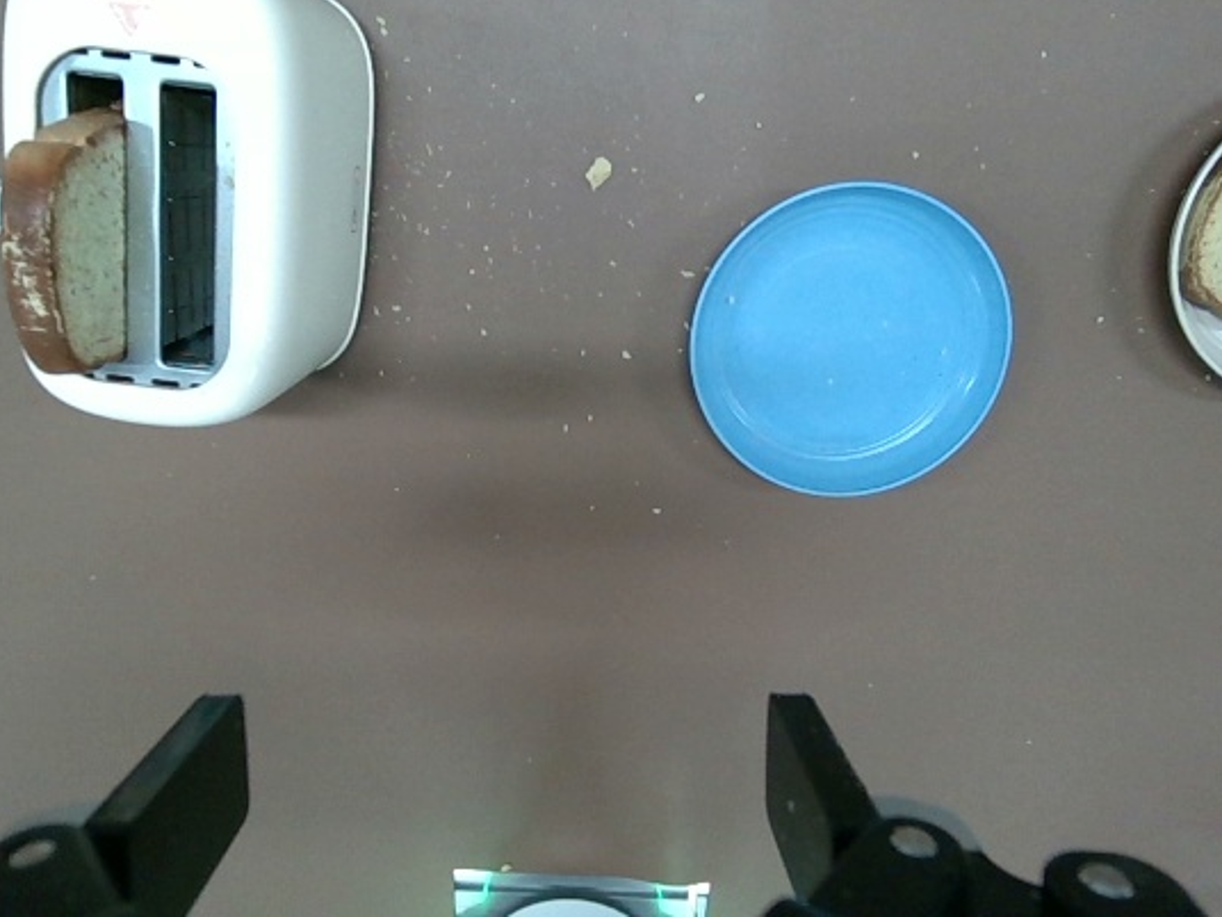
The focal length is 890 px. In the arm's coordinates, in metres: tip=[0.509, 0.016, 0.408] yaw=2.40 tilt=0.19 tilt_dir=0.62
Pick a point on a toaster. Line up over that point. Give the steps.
Toaster: pixel (286, 165)
Going straight down, the gripper lands at: (574, 302)
Gap right in the image: about -0.126 m
Gap up in the image: about 0.092 m
Image right, in the arm's axes = (cos(yaw), sin(yaw)) = (cos(2.40), sin(2.40)) = (-0.737, 0.675)
Image up, in the arm's axes = (-sin(yaw), cos(yaw)) = (-0.675, -0.737)
Move = gap right * image right + gap up * image up = -0.126 * (-0.737, 0.675) + 0.092 * (-0.675, -0.737) = (0.031, -0.153) m
New position = tip + move = (0.509, 0.016) + (0.031, -0.153) = (0.540, -0.137) m
Distance to move = sqrt(0.031^2 + (-0.153)^2) = 0.156 m
Lined up to begin with (within 0.02 m)? 0.156 >= 0.02, so no
